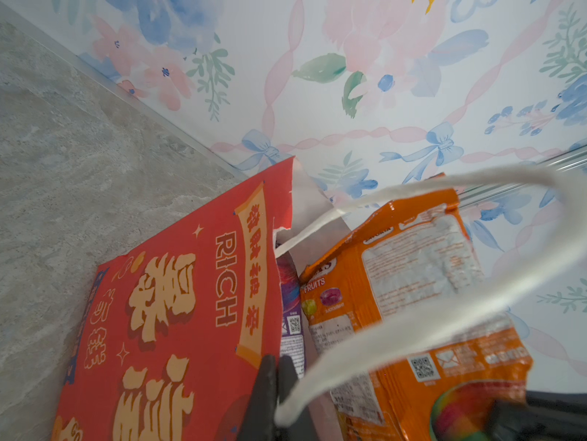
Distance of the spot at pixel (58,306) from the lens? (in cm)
23.2 centimetres
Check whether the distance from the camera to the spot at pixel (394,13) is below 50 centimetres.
yes
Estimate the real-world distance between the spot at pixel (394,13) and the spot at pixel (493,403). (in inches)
17.8 inches
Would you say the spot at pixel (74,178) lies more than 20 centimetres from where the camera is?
yes
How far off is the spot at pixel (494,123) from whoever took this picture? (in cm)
57.3 centimetres
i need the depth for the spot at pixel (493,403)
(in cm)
11.6 centimetres
